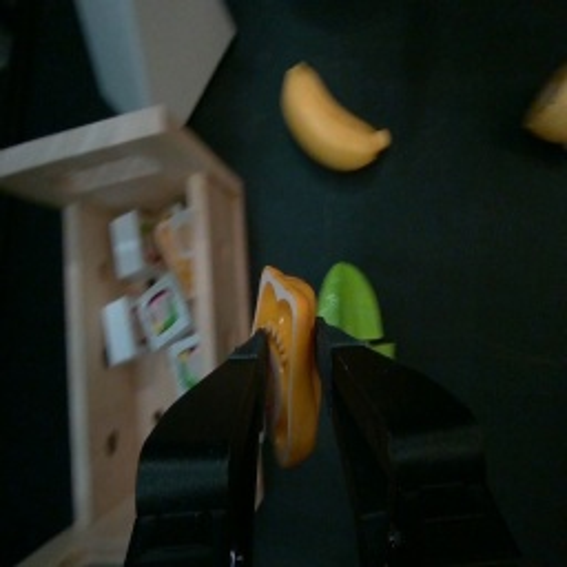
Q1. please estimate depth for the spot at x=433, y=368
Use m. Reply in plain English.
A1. The depth is 0.292 m.

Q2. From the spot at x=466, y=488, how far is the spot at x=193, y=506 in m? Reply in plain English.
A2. Roughly 0.056 m in a straight line.

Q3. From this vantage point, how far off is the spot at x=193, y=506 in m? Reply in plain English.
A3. 0.069 m or so.

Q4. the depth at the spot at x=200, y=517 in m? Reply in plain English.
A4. 0.069 m or so.

